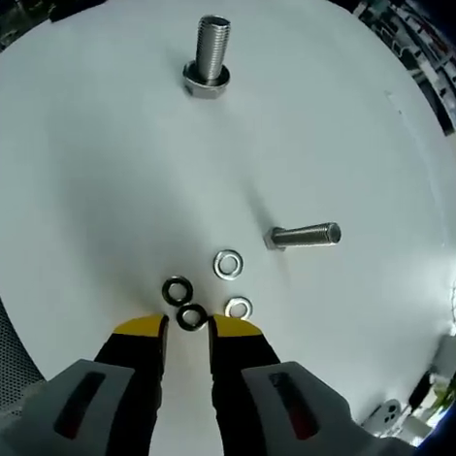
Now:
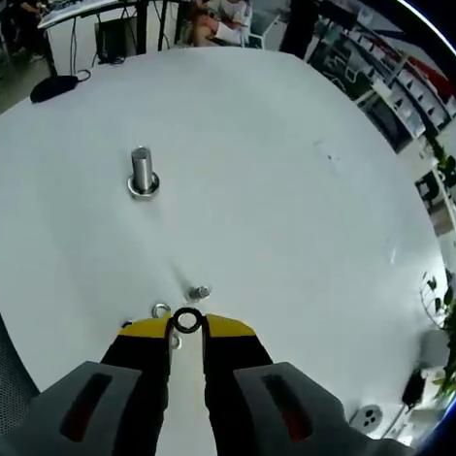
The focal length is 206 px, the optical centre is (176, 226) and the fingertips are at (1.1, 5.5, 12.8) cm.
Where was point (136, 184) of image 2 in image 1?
[197, 70]
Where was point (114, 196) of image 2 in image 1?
[159, 91]
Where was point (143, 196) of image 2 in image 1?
[205, 89]
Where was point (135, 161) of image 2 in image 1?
[204, 31]
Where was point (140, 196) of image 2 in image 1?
[200, 89]
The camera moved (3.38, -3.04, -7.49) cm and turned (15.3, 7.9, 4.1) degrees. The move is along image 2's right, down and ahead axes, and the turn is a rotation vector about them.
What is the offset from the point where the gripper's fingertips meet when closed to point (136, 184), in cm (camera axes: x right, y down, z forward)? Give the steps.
In image 1: (197, 70)
Lens distortion: too large to triangulate
Depth by eye ≈ 21.7 cm
Right of the camera ≈ -4.4 cm
Down from the camera ≈ -4.5 cm
Offset = (right, down, depth) - fingertips = (-4.4, -4.5, 21.7) - (1.1, 5.5, 12.8) = (-5.5, -10.0, 8.9) cm
Between the fingers? no
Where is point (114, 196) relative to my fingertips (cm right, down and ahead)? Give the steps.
In image 1: (159, 91)
Lens distortion: too large to triangulate
Depth by eye ≈ 23.2 cm
Right of the camera ≈ -7.4 cm
Down from the camera ≈ -3.5 cm
Offset = (right, down, depth) - fingertips = (-7.4, -3.5, 23.2) - (1.1, 5.5, 12.8) = (-8.5, -9.0, 10.4) cm
Between the fingers? no
